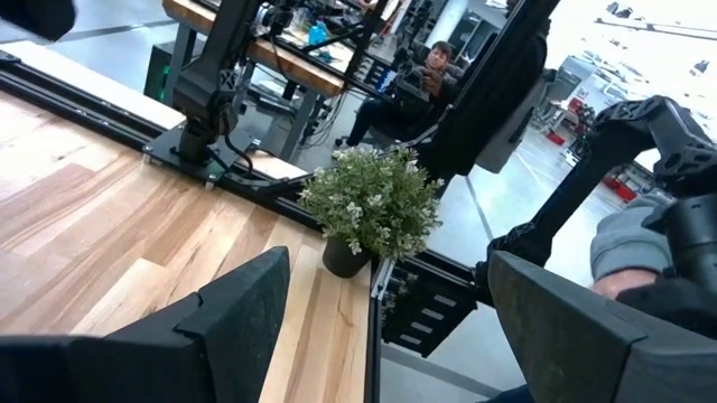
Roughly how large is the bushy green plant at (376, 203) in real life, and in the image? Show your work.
Physical size ~ 19.5 cm
Edge pixels: (300, 203), (437, 203)
Apparent size = 437 - 300 = 137 px
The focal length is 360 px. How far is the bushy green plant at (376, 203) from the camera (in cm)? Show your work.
Distance = focal length * physical size / apparent size = 360 * 19.5 / 137 = 51.2 cm
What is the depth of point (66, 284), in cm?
38.1
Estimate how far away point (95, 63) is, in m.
2.423
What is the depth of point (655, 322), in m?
0.065
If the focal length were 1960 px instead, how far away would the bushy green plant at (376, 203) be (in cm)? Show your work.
Distance = focal length * physical size / apparent size = 1960 * 19.5 / 137 = 279.0 cm
